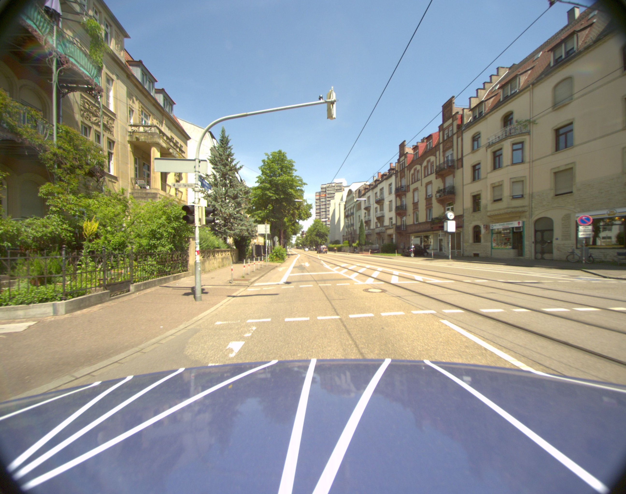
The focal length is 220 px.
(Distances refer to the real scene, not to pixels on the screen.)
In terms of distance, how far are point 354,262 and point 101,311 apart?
1979 cm

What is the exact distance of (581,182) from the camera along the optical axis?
15.9 meters

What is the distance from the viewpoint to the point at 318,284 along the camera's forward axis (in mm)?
9698

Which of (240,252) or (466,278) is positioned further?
(240,252)

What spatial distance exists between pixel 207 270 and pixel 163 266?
388 centimetres

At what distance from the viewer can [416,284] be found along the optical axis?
9604 millimetres

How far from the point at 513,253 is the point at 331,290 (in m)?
21.6

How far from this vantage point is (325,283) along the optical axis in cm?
1013

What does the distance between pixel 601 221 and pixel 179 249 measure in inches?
1203

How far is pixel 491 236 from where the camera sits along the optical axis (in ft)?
74.9

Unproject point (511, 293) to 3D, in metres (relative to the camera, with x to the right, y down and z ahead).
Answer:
(6.66, 1.50, 7.43)

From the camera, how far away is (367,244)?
48.6 meters

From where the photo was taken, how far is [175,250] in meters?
10.3

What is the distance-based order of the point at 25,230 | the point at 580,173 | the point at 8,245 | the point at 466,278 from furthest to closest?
the point at 580,173
the point at 466,278
the point at 25,230
the point at 8,245

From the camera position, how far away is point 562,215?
1696 centimetres

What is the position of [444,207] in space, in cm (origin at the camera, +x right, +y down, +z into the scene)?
(1757, -571, 2966)

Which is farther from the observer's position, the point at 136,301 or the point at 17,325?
the point at 136,301

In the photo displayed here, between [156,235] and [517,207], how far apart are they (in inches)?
1068

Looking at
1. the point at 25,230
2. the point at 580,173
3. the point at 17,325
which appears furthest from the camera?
the point at 580,173

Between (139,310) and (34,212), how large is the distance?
917 cm

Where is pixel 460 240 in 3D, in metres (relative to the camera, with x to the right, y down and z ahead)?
(18.17, -1.17, 27.36)

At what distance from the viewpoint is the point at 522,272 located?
14.1 metres

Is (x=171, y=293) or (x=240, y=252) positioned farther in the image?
(x=240, y=252)
